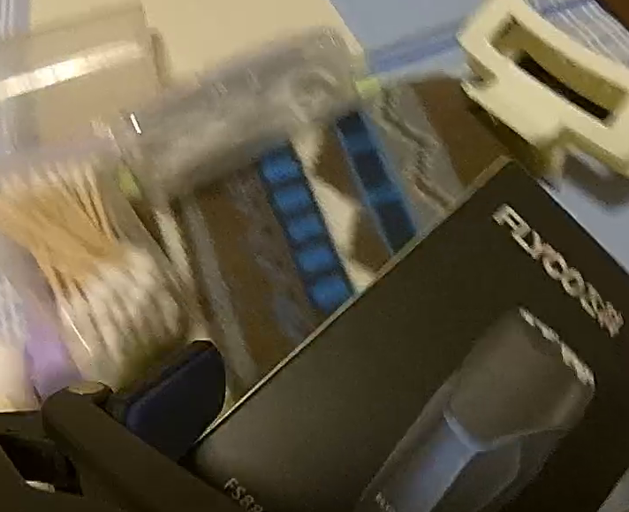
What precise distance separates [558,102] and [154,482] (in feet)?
0.620

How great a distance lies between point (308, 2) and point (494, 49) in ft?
0.340

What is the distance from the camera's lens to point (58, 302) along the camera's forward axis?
0.178 metres

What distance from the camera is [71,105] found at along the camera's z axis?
0.874 ft

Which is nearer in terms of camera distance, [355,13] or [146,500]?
[146,500]

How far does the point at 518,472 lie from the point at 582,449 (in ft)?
0.054

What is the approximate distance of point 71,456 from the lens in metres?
0.087

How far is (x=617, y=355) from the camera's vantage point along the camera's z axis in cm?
12.8

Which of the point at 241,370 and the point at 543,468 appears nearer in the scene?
the point at 543,468

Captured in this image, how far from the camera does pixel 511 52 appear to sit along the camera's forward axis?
0.236 metres

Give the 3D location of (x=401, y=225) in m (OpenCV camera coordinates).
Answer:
(0.028, -0.010, 0.211)

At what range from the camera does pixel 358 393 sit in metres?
0.125

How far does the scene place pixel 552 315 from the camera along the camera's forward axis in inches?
5.12

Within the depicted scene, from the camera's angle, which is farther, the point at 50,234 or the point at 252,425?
the point at 50,234

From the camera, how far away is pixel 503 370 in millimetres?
119

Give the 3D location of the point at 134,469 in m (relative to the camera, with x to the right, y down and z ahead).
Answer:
(-0.024, 0.027, 0.079)

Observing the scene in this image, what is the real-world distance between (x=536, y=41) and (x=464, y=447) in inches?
6.54
